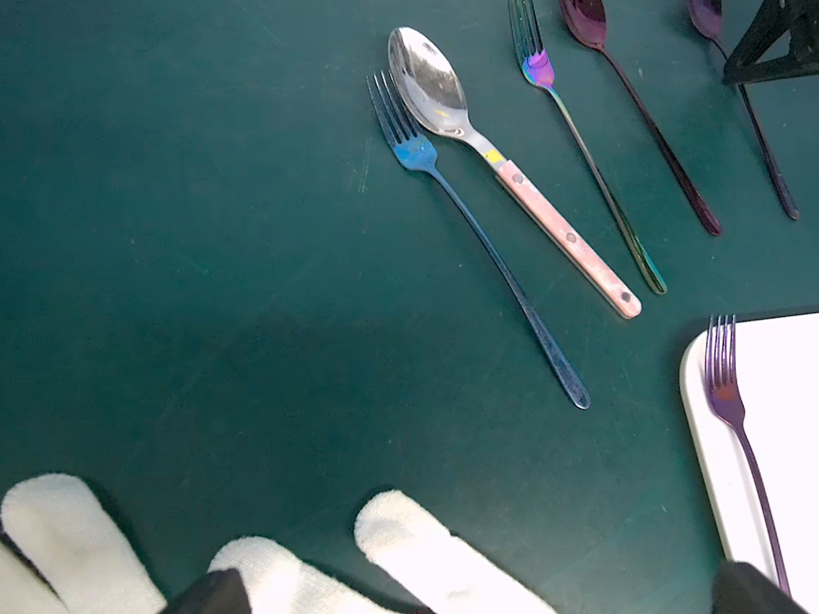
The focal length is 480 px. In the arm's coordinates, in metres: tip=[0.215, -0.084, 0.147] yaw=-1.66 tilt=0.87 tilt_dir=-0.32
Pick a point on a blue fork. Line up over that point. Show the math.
Blue fork: pixel (414, 152)
Going straight down, the gripper lands at: (402, 524)
Error right in the picture ≈ -0.004 m
Error up in the picture ≈ 0.183 m
Picture right, in the arm's axes = (cos(yaw), sin(yaw)) = (cos(-1.66), sin(-1.66)) = (-0.089, -0.996)
Picture up, in the arm's axes = (-sin(yaw), cos(yaw)) = (0.996, -0.089)
Move = error right * picture right + error up * picture up = -0.004 * (-0.089, -0.996) + 0.183 * (0.996, -0.089) = (0.183, -0.012) m
Target = tip + move = (0.215, -0.084) + (0.183, -0.012) = (0.398, -0.096) m
Distance to move = sqrt(0.183^2 + (-0.012)^2) = 0.183 m
Lined up before the move (within 0.02 m)? 0.183 >= 0.02, so no
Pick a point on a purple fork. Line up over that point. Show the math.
Purple fork: pixel (717, 372)
Going straight down, the gripper lands at: (402, 524)
Error right in the picture ≈ 0.176 m
Error up in the picture ≈ 0.072 m
Picture right, in the arm's axes = (cos(yaw), sin(yaw)) = (cos(-1.66), sin(-1.66)) = (-0.089, -0.996)
Picture up, in the arm's axes = (-sin(yaw), cos(yaw)) = (0.996, -0.089)
Move = error right * picture right + error up * picture up = 0.176 * (-0.089, -0.996) + 0.072 * (0.996, -0.089) = (0.056, -0.182) m
Target = tip + move = (0.215, -0.084) + (0.056, -0.182) = (0.271, -0.266) m
Distance to move = sqrt(0.056^2 + (-0.182)^2) = 0.190 m
Lined up before the move (within 0.02 m)? 0.190 >= 0.02, so no
